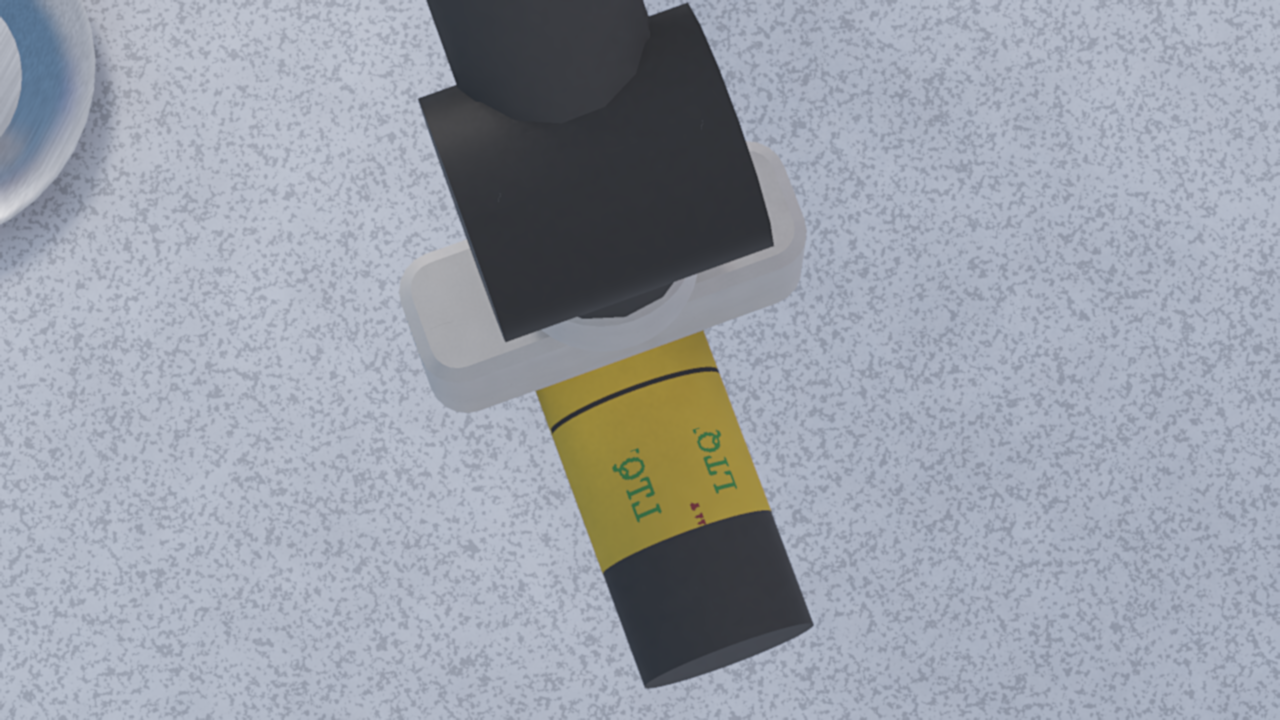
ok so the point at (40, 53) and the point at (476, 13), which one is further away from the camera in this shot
Comparing how far the point at (40, 53) and the point at (476, 13) are from the camera, the farther is the point at (40, 53).
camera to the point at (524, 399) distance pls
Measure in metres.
The camera's distance to the point at (524, 399) comes out to 1.72 m.
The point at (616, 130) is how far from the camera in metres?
From where the picture was taken, the point at (616, 130) is about 1.11 m away.
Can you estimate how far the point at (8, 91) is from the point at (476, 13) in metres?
The 3D distance between the point at (476, 13) and the point at (8, 91) comes to 0.68 m.
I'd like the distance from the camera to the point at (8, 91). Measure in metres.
Seen from the camera, the point at (8, 91) lies at a depth of 1.74 m.
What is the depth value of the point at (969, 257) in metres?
Measured from the camera, the point at (969, 257) is 1.73 m away.
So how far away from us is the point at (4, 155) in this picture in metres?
From the viewpoint of this photo, the point at (4, 155) is 1.73 m away.
